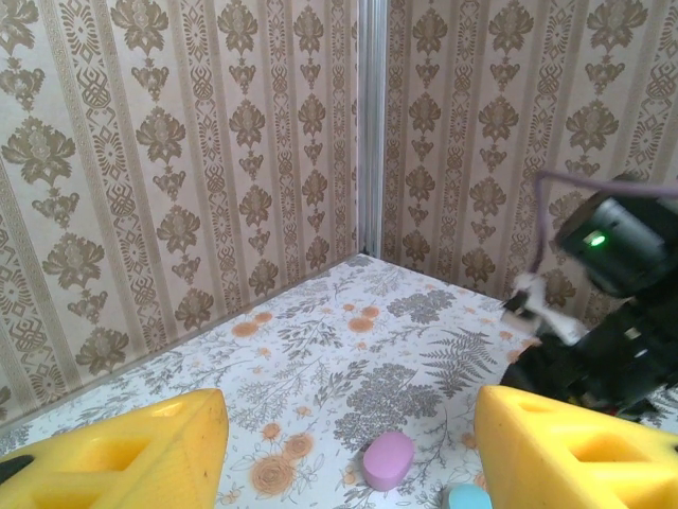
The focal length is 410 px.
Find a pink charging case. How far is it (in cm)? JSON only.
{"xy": [389, 459], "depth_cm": 40.1}
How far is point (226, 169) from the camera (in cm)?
64.2
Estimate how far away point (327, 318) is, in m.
0.673
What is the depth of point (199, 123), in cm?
58.9
